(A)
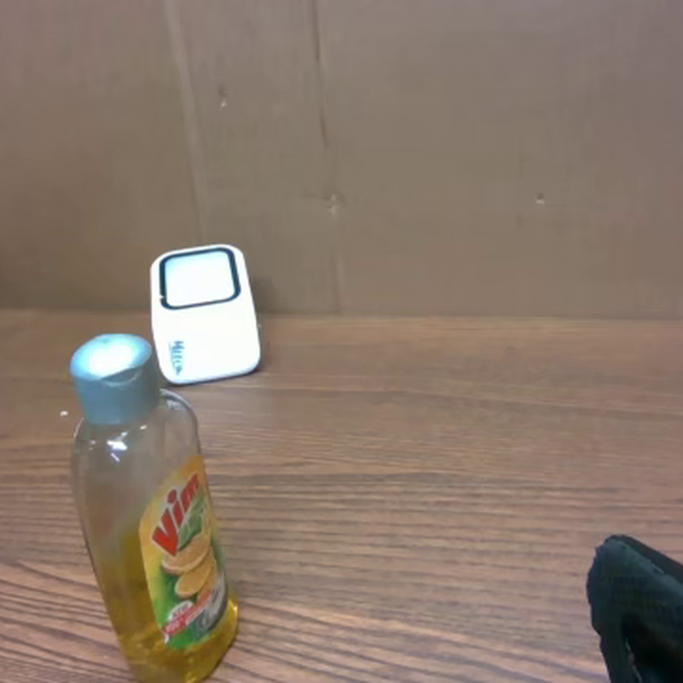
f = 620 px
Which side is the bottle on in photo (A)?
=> left
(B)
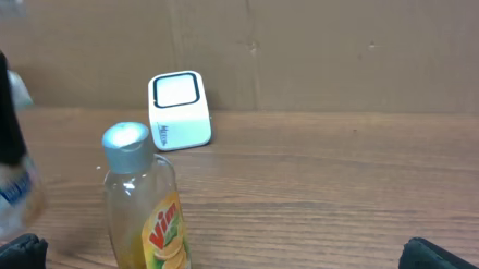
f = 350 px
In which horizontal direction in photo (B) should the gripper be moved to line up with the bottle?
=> left
